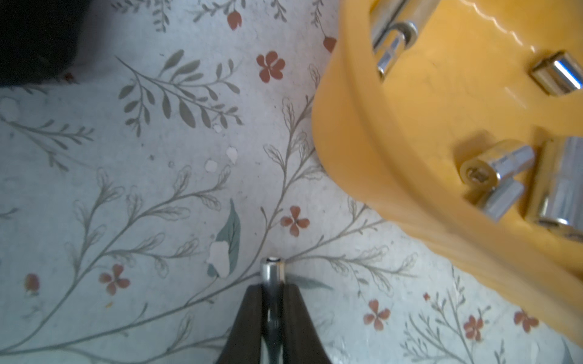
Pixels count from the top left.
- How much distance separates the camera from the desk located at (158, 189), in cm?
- 9.5cm
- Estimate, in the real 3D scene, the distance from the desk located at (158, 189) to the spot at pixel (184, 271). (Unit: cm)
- 3.7cm
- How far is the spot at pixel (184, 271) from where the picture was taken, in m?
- 0.093m
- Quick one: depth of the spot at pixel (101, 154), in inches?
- 3.7in
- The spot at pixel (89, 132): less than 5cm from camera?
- no
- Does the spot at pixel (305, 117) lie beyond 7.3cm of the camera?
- yes
